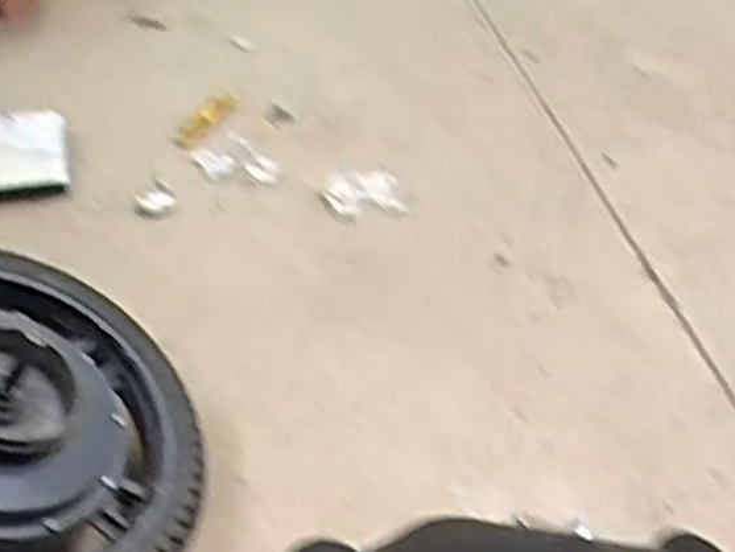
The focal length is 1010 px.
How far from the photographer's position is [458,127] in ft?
4.980

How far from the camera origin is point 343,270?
1.201 metres

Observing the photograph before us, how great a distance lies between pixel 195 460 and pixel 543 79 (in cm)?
95.6

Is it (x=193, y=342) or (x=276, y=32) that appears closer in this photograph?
(x=193, y=342)

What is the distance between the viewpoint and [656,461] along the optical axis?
0.961m

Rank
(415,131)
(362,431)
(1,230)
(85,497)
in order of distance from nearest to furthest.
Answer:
1. (85,497)
2. (362,431)
3. (1,230)
4. (415,131)

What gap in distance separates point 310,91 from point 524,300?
2.058 ft

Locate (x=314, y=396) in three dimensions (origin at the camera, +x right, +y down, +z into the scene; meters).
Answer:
(-0.054, 0.123, 1.022)

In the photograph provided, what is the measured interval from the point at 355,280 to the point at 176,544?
1.470 ft

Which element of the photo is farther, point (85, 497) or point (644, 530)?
point (644, 530)

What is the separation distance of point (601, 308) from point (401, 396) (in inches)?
10.94

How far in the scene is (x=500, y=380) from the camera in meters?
1.044

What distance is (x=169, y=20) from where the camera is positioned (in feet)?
5.761

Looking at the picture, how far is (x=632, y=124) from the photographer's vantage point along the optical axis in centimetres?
146.9

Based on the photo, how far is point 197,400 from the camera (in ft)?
3.360

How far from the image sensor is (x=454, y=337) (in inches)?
42.41

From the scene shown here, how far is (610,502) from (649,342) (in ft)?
0.840

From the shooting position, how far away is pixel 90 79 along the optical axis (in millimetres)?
1605

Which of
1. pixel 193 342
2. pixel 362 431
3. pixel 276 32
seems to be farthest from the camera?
pixel 276 32

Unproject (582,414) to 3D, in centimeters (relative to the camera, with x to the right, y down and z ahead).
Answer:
(21.6, 13.9, 102.0)

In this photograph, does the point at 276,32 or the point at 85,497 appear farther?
the point at 276,32

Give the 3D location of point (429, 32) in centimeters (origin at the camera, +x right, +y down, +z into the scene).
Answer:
(10.2, -40.3, 167.1)

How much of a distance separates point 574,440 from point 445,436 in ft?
0.414
